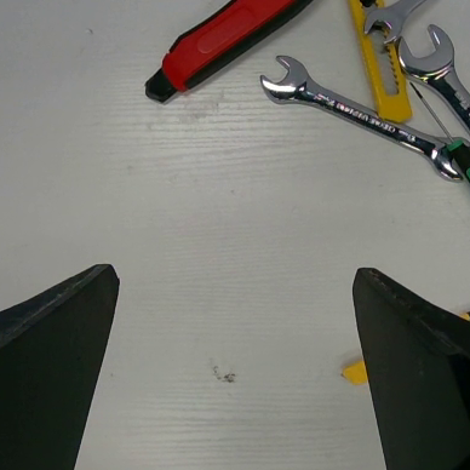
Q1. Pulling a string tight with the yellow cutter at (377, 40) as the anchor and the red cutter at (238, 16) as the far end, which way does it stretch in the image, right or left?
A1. left

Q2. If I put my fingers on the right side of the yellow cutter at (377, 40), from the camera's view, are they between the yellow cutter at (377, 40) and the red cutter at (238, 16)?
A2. no

